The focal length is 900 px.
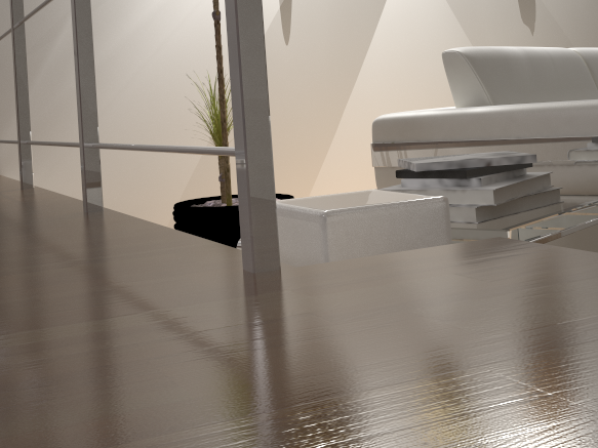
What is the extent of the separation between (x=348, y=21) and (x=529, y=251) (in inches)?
106

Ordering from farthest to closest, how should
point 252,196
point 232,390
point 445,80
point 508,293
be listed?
point 445,80 → point 252,196 → point 508,293 → point 232,390

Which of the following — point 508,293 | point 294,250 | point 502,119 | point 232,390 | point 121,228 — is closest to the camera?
point 232,390

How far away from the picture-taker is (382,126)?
7.51 ft

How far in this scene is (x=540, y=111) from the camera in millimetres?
2019

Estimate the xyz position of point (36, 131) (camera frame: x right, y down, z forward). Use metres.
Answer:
(-0.89, -0.31, 3.01)

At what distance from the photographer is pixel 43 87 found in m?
3.01

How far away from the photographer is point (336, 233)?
1.14 m

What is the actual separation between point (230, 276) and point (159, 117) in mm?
2384

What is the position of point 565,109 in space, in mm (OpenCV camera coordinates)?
(586, -253, 1982)

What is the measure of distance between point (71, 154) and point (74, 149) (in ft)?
0.07

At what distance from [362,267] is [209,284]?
15 centimetres

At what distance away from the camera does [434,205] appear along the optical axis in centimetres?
120

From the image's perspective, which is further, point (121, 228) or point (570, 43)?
point (570, 43)

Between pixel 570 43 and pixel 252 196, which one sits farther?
pixel 570 43

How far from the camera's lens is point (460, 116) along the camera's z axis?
2146 millimetres

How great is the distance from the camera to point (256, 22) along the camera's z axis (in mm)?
873

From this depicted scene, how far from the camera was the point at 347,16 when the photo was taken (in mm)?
3483

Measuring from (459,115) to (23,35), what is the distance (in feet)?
3.63

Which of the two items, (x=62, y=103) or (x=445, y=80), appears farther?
(x=445, y=80)

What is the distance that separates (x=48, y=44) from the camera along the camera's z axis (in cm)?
300

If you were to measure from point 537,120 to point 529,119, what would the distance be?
19 millimetres

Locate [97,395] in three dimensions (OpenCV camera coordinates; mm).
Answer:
(-117, 98, 542)
